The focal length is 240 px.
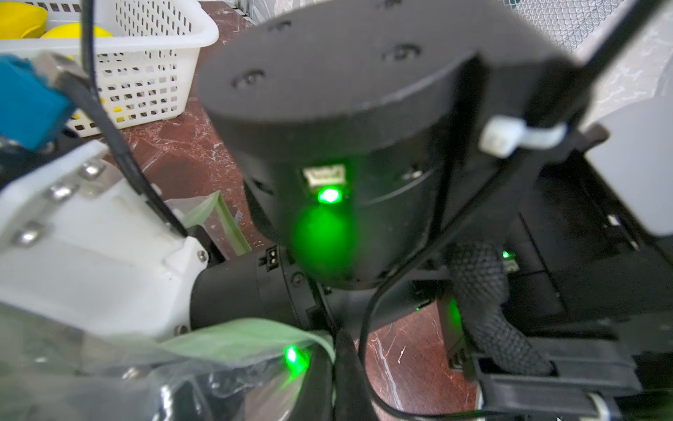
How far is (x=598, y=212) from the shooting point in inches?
3.25

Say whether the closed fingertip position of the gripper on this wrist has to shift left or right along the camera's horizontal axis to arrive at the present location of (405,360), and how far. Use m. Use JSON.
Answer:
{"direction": "right", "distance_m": 0.069}

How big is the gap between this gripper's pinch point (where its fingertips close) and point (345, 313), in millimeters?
11

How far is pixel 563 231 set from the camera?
8.7 cm

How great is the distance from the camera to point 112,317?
74mm

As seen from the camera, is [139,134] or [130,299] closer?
[130,299]

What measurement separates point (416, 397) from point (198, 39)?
371 mm

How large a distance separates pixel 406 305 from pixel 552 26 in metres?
0.418

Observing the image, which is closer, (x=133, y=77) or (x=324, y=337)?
(x=324, y=337)

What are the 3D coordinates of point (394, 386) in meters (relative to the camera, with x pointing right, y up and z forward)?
(0.054, -0.152, 0.217)

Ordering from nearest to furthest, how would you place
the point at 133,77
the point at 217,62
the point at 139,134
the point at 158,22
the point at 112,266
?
1. the point at 217,62
2. the point at 112,266
3. the point at 133,77
4. the point at 139,134
5. the point at 158,22

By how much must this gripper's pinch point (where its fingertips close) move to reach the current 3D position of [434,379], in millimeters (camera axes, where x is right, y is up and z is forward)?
(97, -107, 137)

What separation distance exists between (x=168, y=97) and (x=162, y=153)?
58 mm

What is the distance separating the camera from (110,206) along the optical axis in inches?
3.09

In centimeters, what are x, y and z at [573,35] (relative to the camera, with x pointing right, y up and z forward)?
(31.1, 21.2, 30.8)

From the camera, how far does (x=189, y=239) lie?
103 mm

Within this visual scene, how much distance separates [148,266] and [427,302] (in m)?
0.117

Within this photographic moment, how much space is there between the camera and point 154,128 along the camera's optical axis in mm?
275

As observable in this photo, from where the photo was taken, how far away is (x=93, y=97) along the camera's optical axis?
0.061m

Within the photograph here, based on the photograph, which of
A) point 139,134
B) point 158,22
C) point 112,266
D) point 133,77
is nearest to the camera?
point 112,266

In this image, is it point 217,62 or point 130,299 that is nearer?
point 217,62

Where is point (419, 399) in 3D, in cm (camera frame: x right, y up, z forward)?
(7.8, -16.4, 21.8)

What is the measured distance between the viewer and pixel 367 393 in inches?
2.56

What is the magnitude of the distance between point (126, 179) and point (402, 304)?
116mm

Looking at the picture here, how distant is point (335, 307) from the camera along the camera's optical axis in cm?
9.5

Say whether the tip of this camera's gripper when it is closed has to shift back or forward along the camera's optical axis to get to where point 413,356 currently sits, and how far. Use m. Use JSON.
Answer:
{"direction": "forward", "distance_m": 0.142}

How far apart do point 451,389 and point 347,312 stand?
0.217 m
